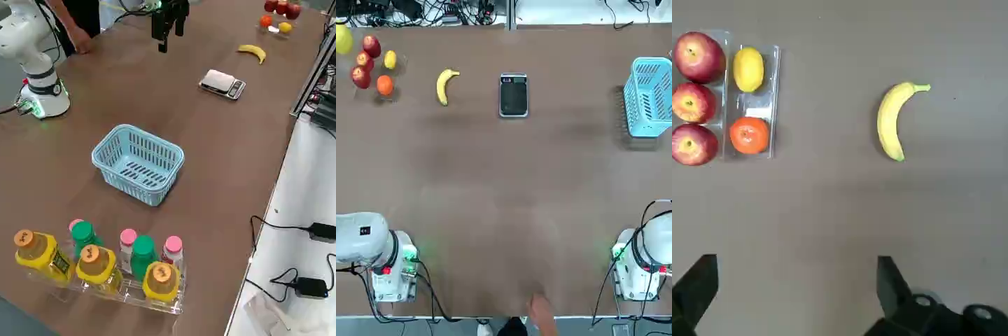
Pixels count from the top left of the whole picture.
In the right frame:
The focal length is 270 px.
[request] is the small lemon seen at 747,68 more right than the gripper fingers
True or false?
[reply] false
[request] if the hand moves 83 cm straight ahead, does it still fall short of the small lemon seen at 747,68
True or false?
[reply] false
